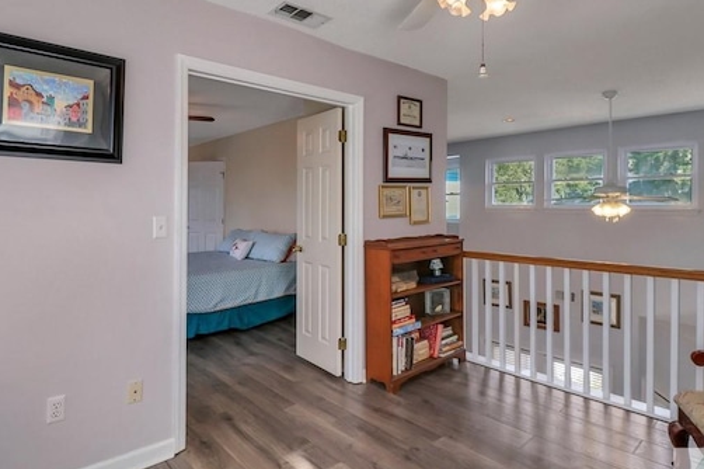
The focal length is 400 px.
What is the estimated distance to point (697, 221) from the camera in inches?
184

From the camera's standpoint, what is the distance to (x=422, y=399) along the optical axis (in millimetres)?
2723

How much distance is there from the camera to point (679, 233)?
4.80 meters

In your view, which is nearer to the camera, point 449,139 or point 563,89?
point 563,89

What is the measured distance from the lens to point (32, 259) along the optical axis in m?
1.78

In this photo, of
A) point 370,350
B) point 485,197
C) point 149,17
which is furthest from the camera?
point 485,197

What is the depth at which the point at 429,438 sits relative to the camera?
2262 millimetres

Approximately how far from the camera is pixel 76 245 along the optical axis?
187 cm

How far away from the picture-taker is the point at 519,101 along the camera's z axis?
14.0 feet

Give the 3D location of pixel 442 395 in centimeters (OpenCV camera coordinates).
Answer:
(62, 109, 278)

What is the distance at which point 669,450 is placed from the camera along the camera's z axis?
6.79ft

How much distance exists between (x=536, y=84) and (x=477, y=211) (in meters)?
3.73

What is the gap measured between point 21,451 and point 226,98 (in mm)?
3271

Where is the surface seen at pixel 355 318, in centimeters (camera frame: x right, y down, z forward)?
(3, 60, 297)

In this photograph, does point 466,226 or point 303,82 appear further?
point 466,226

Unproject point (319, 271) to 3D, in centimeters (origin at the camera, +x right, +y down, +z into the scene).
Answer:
(-25, 29, 322)

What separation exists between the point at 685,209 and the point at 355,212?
4498 mm

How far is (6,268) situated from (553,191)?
21.1 feet

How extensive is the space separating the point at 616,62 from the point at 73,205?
3.74m

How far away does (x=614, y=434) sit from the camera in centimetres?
224

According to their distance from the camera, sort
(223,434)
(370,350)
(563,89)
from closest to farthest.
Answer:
(223,434), (370,350), (563,89)

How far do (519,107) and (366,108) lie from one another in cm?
252

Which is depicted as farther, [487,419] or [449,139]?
[449,139]
